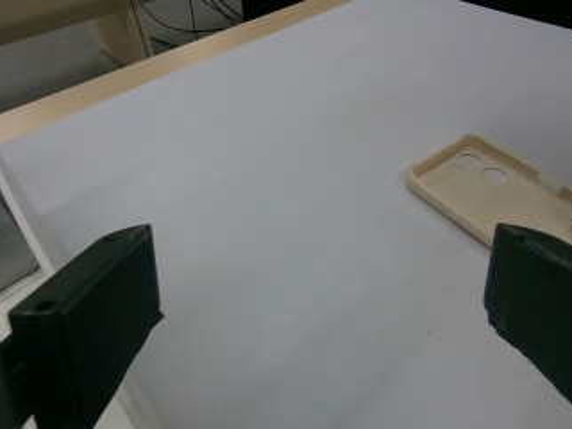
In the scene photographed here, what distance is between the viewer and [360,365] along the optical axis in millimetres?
196

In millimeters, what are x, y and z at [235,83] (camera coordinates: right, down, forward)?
(-52, -135, 399)

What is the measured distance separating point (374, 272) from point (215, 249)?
0.101 metres

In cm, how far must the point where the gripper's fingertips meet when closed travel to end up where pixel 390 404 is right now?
11.4

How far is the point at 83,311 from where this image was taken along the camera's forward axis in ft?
0.220

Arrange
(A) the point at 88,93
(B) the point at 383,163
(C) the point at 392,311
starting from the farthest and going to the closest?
(A) the point at 88,93, (B) the point at 383,163, (C) the point at 392,311

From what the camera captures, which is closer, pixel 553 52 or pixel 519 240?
pixel 519 240

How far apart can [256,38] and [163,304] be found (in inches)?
16.14

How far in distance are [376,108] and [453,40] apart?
0.176 metres

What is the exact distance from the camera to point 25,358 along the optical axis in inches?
2.50

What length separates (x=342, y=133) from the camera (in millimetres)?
335

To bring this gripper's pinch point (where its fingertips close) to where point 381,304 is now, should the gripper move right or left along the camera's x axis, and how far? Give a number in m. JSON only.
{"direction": "right", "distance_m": 0.043}

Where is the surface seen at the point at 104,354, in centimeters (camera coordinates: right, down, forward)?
(-3.4, 2.7, 7.3)

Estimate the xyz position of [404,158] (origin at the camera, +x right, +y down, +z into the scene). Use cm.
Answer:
(9.5, -4.5, 30.8)

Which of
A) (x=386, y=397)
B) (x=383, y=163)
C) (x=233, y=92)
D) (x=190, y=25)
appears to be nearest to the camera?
(x=386, y=397)

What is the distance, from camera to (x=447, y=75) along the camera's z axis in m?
0.393

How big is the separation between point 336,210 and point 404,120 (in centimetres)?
12.9

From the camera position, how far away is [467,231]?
0.835 ft

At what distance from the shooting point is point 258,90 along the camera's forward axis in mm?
387

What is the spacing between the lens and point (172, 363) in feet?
0.655

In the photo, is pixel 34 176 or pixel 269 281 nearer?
pixel 269 281

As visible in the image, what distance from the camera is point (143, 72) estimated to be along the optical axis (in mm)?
469

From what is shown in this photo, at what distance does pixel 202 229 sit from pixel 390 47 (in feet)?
1.050

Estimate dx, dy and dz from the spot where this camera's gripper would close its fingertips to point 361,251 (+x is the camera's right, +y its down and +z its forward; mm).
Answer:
(37, 16, 133)

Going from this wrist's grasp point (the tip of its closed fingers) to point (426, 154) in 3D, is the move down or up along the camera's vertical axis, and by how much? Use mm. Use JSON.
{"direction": "up", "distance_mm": 56}

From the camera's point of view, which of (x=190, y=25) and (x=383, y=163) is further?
(x=190, y=25)

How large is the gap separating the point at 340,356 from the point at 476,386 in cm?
6.7
